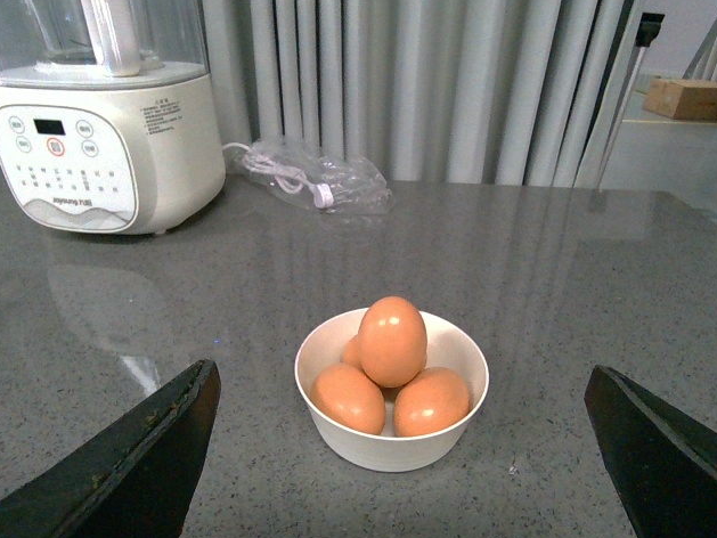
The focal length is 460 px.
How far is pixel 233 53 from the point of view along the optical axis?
0.636m

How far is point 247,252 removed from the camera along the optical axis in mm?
497

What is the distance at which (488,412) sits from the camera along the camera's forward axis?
0.308 m

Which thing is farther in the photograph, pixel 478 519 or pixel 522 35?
pixel 522 35

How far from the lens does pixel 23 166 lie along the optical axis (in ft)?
1.513

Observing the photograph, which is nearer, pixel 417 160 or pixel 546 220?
pixel 546 220

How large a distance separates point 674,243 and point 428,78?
0.395 metres

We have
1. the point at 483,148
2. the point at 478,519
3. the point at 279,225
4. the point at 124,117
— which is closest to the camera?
the point at 478,519

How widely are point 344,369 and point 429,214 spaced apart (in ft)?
1.186

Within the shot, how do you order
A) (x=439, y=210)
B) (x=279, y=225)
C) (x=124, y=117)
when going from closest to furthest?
(x=124, y=117) → (x=279, y=225) → (x=439, y=210)

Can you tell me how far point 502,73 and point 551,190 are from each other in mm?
187

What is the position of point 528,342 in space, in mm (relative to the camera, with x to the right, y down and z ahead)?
(141, 61, 374)

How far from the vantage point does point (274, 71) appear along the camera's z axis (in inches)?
25.53

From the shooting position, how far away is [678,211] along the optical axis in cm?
62.1

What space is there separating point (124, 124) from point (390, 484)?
1.312 ft

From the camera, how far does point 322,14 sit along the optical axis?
2.008 feet

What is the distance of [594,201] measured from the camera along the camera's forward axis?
0.650m

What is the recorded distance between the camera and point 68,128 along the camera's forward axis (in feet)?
1.420

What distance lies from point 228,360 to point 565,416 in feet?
0.808

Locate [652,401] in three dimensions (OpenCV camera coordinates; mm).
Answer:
(56, 25, 85)

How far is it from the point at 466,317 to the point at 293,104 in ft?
1.426

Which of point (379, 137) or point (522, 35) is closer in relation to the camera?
point (522, 35)

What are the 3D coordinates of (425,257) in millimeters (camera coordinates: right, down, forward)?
(74, -13, 501)
